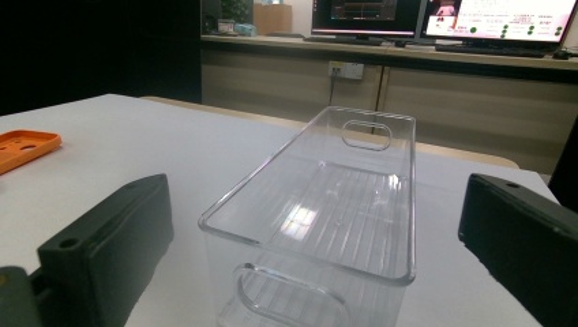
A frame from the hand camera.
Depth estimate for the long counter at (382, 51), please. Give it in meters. Around 1.37 m.
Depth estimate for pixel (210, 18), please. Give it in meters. Around 2.08 m.
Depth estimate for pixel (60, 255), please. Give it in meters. Around 0.05 m.
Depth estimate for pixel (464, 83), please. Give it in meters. Around 1.32 m.
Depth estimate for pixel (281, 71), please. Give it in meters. Around 1.60 m.
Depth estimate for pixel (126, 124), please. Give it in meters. Around 0.49 m.
